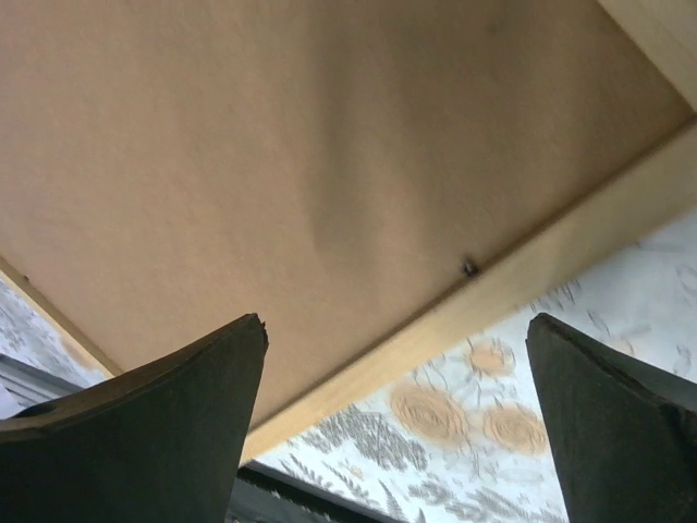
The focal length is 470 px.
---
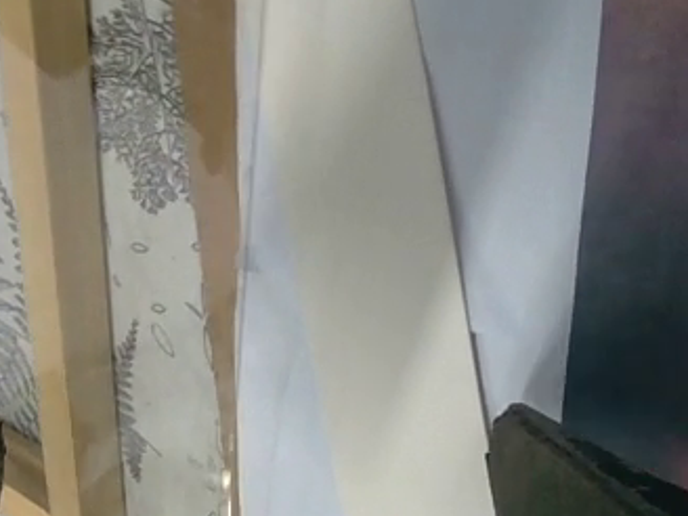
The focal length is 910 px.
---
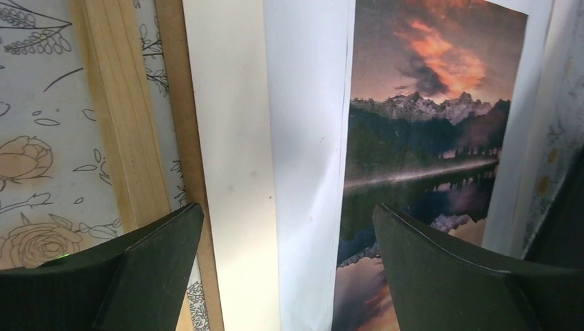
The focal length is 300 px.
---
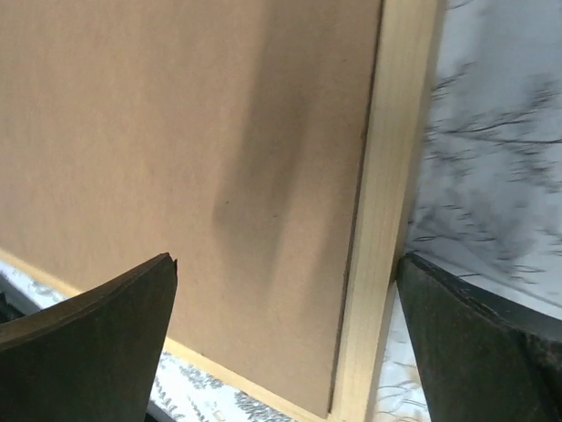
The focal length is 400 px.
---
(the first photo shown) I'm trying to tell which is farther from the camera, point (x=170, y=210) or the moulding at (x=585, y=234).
Point (x=170, y=210)
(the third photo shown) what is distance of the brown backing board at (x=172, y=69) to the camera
Roughly 0.133 m
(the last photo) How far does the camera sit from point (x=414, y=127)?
Roughly 0.129 m
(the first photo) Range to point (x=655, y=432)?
Roughly 0.070 m
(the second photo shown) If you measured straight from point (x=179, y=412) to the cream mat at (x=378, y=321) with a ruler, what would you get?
Roughly 0.075 m
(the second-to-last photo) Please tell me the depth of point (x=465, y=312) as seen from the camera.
Roughly 0.072 m
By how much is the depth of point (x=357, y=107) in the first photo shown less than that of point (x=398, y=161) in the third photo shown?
0.071 m
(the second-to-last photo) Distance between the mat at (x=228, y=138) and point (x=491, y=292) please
Roughly 0.125 m
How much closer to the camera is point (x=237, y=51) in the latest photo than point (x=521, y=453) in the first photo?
0.039 m
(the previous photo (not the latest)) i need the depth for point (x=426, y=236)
Roughly 0.096 m
